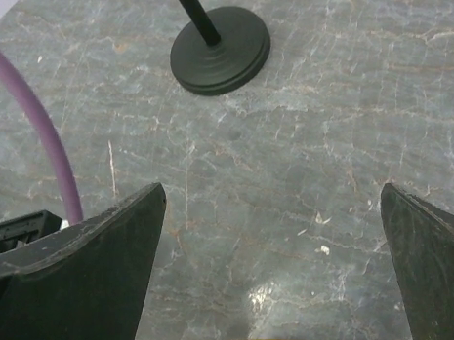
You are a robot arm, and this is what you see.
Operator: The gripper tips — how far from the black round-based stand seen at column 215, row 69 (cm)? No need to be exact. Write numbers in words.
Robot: twenty-six centimetres
